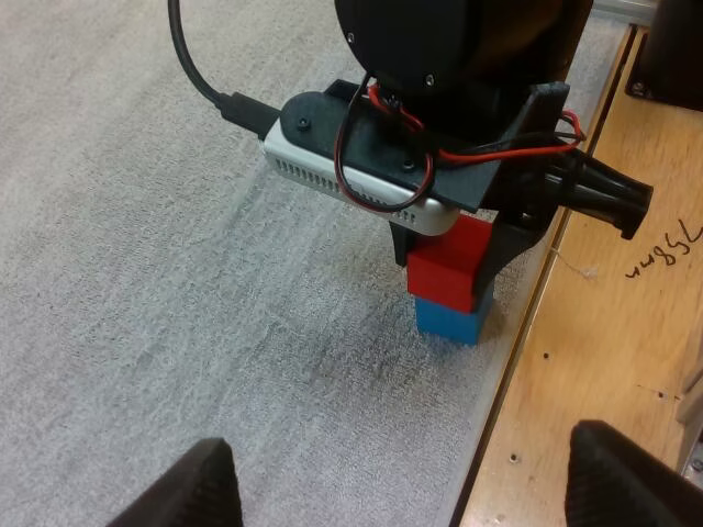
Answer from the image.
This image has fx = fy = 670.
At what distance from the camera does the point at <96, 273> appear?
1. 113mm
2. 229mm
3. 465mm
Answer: 3.
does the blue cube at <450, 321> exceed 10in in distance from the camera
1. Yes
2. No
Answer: 1.
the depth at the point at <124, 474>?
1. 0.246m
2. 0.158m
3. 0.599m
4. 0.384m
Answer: 4.
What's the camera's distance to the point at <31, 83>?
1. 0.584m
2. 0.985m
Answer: 1.
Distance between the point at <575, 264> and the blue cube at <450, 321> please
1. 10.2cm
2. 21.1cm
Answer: 1.
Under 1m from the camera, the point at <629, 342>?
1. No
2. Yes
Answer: 2.
